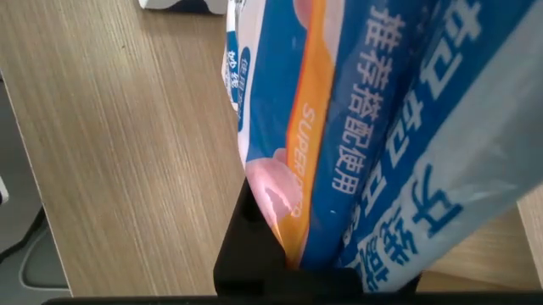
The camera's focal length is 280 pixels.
Give the pixel coordinates of the bag.

365,145

What's the as-the-crow-flies distance from the spot at pixel 231,169 to the spot at pixel 41,72?

Around 8.2 inches, point to point.

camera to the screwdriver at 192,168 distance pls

I don't see a screwdriver.

How much is the distance from the spot at pixel 62,184 to the spot at pixel 163,77?

They're about 5.8 inches apart.

